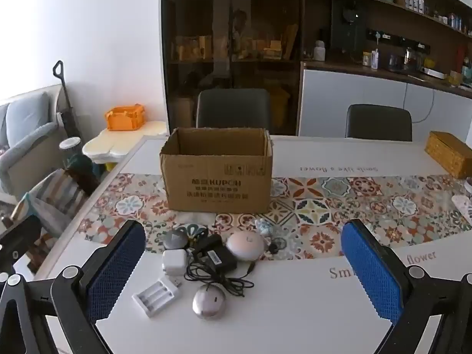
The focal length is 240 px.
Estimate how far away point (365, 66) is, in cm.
142.1
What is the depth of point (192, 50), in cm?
135.7
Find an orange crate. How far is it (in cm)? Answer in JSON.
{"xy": [121, 117], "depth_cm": 160.7}
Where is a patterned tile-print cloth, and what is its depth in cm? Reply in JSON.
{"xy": [413, 209], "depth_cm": 50.9}
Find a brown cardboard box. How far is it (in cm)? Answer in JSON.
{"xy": [212, 169], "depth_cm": 47.0}
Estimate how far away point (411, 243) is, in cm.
40.9
